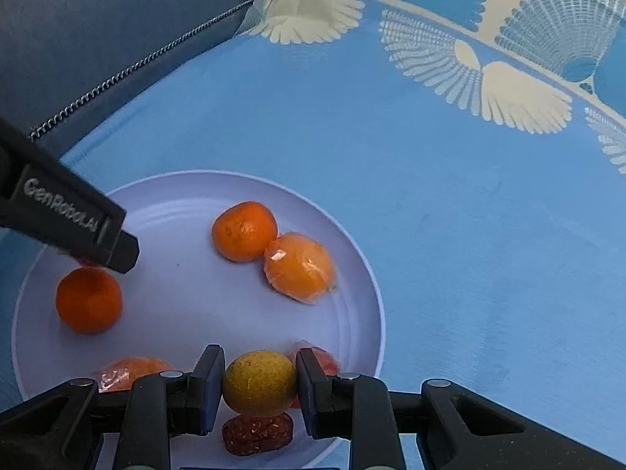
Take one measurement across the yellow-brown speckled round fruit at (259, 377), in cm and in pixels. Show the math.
Physical span ≈ 2.2 cm
Edges: (259, 350), (259, 416)
Apparent span = 416 - 350 = 66 px
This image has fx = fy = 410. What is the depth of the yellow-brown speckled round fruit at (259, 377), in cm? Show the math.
Distance from the camera = focal length * physical span / apparent span = 410 * 2.2 / 66 = 13.7 cm
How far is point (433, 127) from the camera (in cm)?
35.0
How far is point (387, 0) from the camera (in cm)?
44.0
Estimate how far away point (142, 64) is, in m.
0.34
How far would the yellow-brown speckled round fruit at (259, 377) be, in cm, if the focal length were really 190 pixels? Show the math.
Distance from the camera = focal length * physical span / apparent span = 190 * 2.2 / 66 = 6.3 cm
